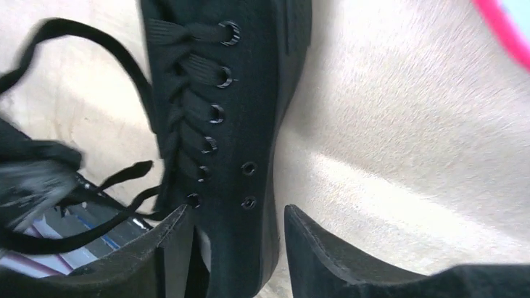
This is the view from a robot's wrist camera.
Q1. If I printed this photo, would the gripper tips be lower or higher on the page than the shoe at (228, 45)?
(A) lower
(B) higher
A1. A

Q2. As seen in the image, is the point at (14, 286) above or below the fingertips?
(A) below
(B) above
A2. A

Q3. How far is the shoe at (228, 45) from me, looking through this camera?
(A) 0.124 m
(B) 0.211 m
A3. A

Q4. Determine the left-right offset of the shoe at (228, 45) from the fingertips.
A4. left 0.004 m

